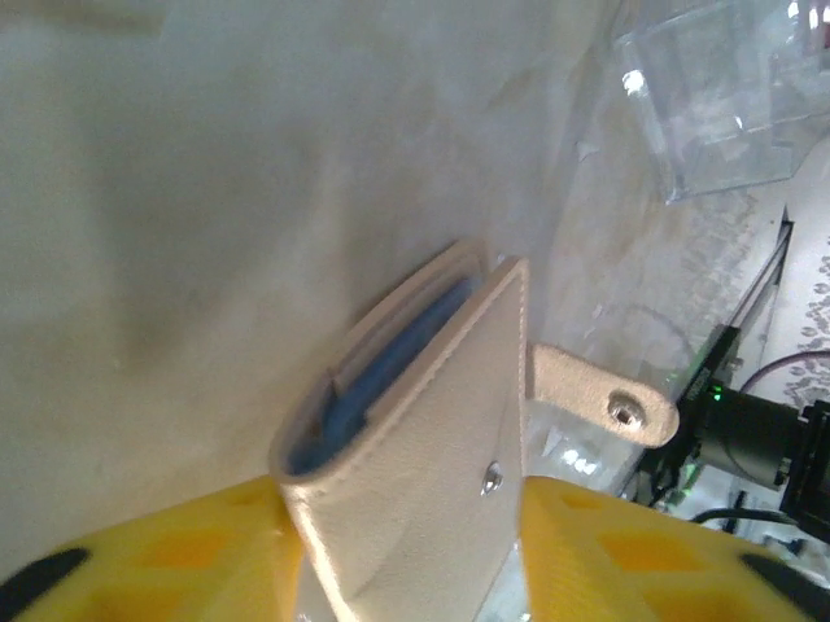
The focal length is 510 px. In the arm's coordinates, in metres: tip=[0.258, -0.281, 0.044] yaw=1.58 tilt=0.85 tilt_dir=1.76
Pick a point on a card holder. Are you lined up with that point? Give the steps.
Card holder: at (415, 493)
Going straight down, the gripper lands at: (397, 493)
Offset right in the image ≈ 0.007 m
Offset up in the image ≈ -0.004 m
Image right, in the arm's axes = (cos(yaw), sin(yaw)) = (cos(1.58), sin(1.58)) = (-0.009, 1.000)
Image up, in the arm's axes = (-sin(yaw), cos(yaw)) = (-1.000, -0.009)
Move = offset right × image right + offset up × image up = 0.007 × (-0.009, 1.000) + (-0.004) × (-1.000, -0.009) = (0.004, 0.007) m
New position = tip + move = (0.258, -0.281) + (0.004, 0.007) = (0.262, -0.274) m
Distance to move = √(0.004² + 0.007²) = 0.008 m
Lined up (within 0.02 m)? 0.008 < 0.02, so yes
